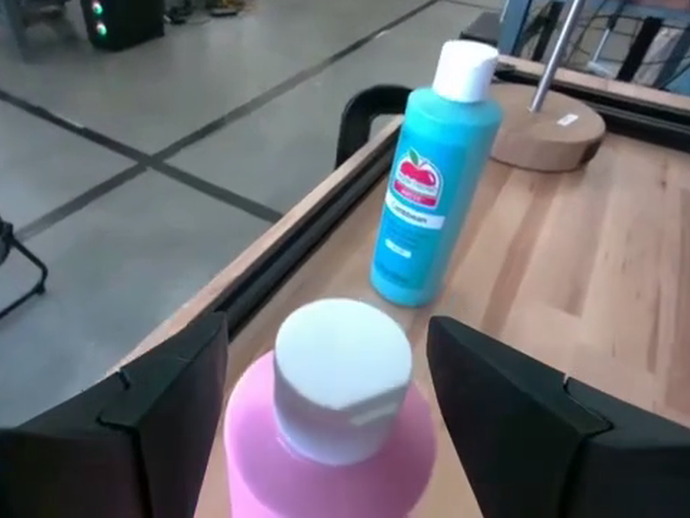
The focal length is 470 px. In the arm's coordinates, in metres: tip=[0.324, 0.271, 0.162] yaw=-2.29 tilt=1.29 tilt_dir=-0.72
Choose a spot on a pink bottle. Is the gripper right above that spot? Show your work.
Pink bottle: pixel (327, 433)
Spot straight below the gripper: (336, 344)
Error right in the picture ~ -0.003 m
Error up in the picture ~ -0.025 m
Picture right, in the arm's axes = (cos(yaw), sin(yaw)) = (cos(-2.29), sin(-2.29)) = (-0.659, -0.752)
Picture up, in the arm's axes = (-sin(yaw), cos(yaw)) = (0.752, -0.659)
Move = error right * picture right + error up * picture up = -0.003 * (-0.659, -0.752) + (-0.025) * (0.752, -0.659) = (-0.017, 0.019) m
New position = tip + move = (0.324, 0.271) + (-0.017, 0.019) = (0.307, 0.290) m
Length of the move = sqrt((-0.017)**2 + 0.019**2) = 0.025 m
Lined up (within 0.02 m)? 0.025 >= 0.02, so no
